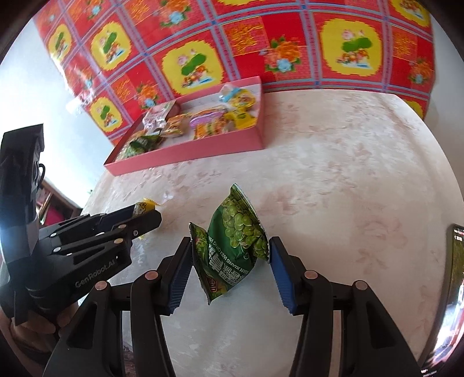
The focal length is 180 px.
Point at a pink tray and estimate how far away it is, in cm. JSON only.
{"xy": [248, 139], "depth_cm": 18.3}
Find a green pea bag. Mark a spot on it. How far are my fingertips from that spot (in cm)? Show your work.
Where the fingertips would meet: at (234, 242), depth ≈ 12.9 cm
Green pea bag: at (226, 251), depth ≈ 10.4 cm
Forward = object depth - fingertip depth = 10.4 - 12.9 = -2.5 cm
Right of the fingertips ≈ -0.5 cm
Down from the fingertips ≈ -0.1 cm
Straight-line distance = √(forward² + right² + down²) = √((-2.5)² + (-0.5)² + (-0.1)²) = 2.6 cm
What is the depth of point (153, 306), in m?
0.055
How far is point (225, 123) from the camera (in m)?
0.216
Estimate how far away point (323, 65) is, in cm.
21.3
